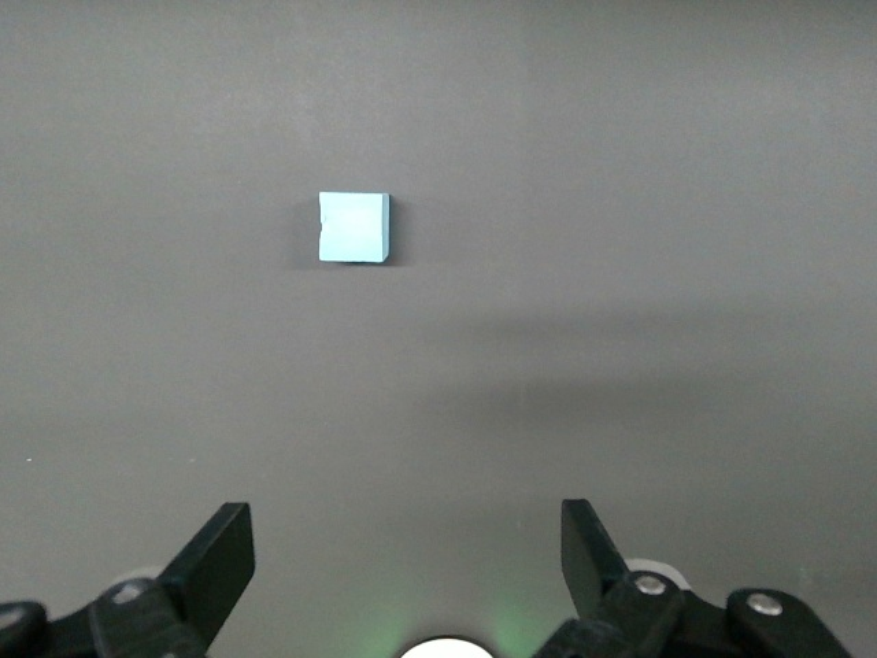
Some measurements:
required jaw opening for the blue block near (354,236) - 2.4 in.
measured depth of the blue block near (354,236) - 19.2 in.
